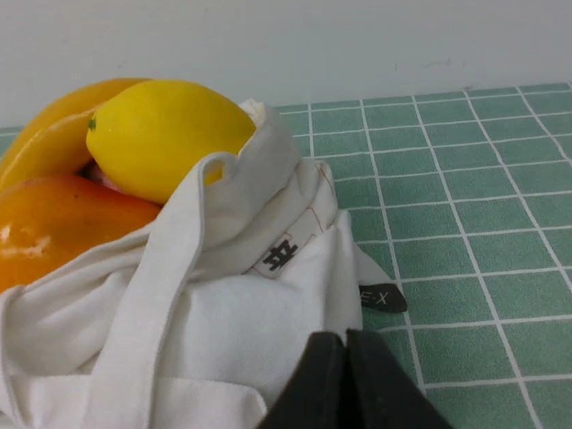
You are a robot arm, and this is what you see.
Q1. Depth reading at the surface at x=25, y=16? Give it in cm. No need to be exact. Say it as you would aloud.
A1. Fifty-two centimetres

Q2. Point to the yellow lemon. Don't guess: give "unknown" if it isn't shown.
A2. x=168, y=137

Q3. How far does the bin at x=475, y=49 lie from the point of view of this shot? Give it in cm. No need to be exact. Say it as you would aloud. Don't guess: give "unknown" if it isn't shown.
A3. unknown

